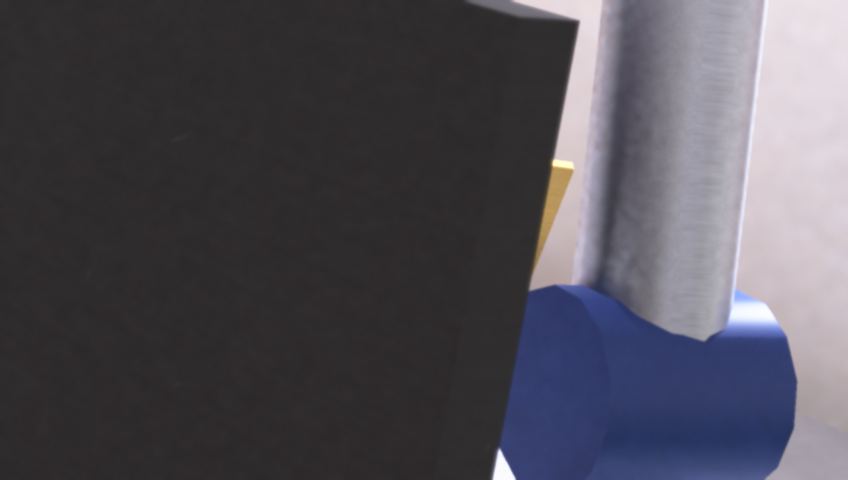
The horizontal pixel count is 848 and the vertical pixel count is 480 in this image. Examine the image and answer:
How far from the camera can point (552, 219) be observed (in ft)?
4.889

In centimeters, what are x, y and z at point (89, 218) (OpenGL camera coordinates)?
(-9.3, 0.6, -59.9)

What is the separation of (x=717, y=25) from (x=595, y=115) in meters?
0.062

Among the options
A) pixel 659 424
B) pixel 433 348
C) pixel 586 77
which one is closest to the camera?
pixel 433 348

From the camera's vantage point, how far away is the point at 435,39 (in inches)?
19.54

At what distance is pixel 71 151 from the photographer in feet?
1.983

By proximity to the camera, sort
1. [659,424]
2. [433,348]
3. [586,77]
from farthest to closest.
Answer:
[586,77] > [659,424] > [433,348]

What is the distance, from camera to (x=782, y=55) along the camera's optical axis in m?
1.709

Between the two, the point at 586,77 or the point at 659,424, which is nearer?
the point at 659,424

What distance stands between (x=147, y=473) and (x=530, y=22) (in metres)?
0.181

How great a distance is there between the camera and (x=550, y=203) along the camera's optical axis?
1.480 metres

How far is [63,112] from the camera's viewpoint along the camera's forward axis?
0.607 m

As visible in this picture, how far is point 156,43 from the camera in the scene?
574mm

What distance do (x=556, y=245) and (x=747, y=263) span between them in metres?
0.211

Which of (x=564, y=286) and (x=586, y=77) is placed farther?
(x=586, y=77)

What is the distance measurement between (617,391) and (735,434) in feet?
0.202

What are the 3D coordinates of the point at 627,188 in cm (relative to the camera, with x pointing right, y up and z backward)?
(7.9, 2.0, -83.6)

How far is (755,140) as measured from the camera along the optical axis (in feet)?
5.678

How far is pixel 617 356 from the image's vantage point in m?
0.818

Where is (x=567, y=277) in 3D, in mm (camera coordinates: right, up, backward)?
(125, -33, -1884)

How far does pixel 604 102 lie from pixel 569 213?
1.037 meters

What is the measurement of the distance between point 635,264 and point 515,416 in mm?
82

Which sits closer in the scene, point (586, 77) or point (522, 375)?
point (522, 375)
